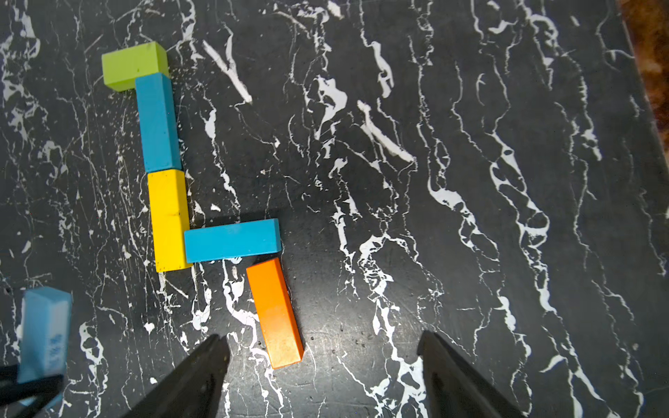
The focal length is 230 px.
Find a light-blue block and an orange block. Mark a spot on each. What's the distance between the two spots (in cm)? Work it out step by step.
Light-blue block: pixel (247, 238), depth ≈ 21.8 cm
Orange block: pixel (273, 305), depth ≈ 21.4 cm
Difference in the image plane ≈ 6.2 cm
Depth difference = 21.8 - 21.4 = 0.4 cm
Straight-line distance = √(difference in the image plane² + depth difference²) = √(6.2² + 0.4²) = 6.2 cm
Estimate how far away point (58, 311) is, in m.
0.185
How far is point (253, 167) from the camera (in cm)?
23.4
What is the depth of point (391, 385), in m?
0.216
